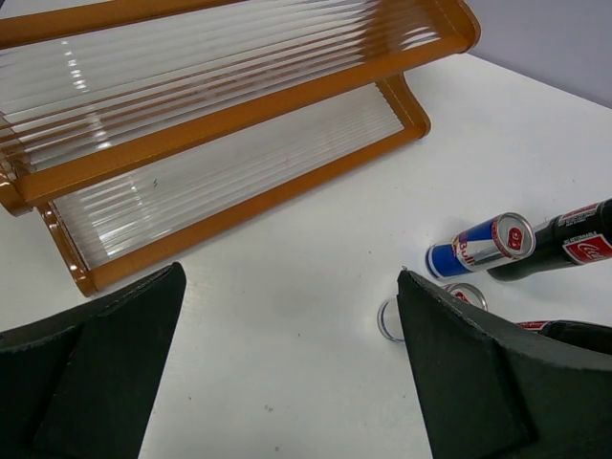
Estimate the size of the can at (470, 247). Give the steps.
Actual size ≈ 13.7 cm
Edge pixels: (426, 261), (532, 230)
Size in pixels = √((532 − 426)² + (261 − 230)²) = 110 px
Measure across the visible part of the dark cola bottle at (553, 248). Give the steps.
Actual size ≈ 5.6 cm
Edge pixels: (547, 224), (559, 268)
Size in pixels = √((559 − 547)² + (268 − 224)²) = 46 px
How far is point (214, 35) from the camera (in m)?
0.51
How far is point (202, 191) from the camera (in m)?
0.45
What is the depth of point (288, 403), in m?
0.41
